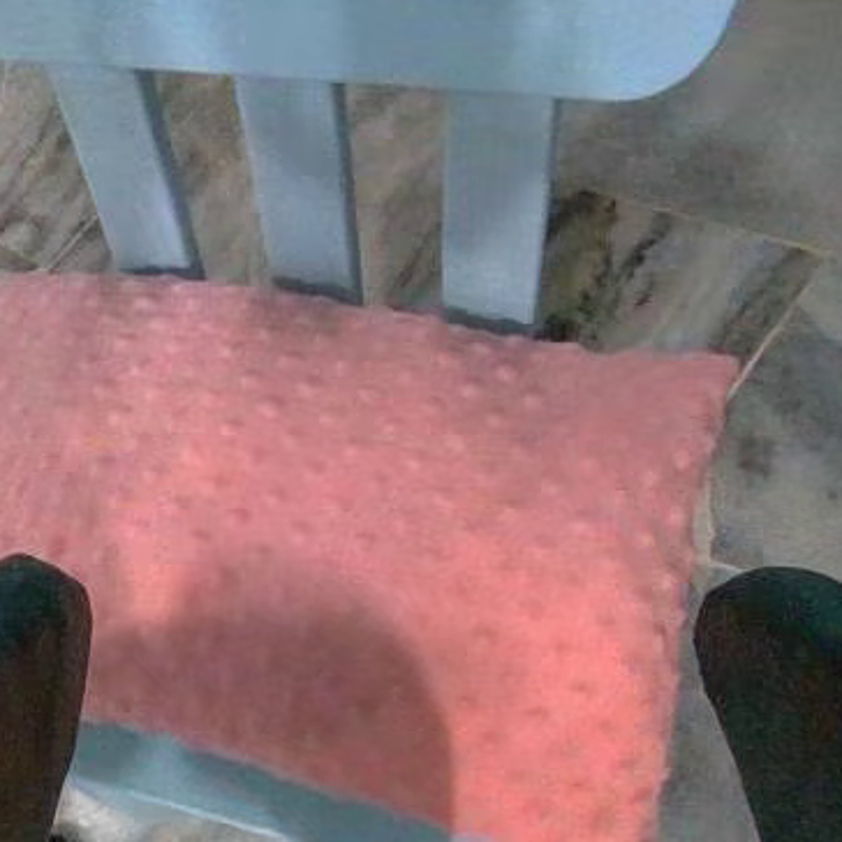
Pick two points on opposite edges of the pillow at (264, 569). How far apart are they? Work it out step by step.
Actual span ≈ 25.4 cm
Endpoints: (225, 822), (307, 299)
Apparent span = √((307 - 225)² + (822 - 299)²) = 529 px
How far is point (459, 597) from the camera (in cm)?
37.3
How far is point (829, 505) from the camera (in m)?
0.719
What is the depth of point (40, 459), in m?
0.433
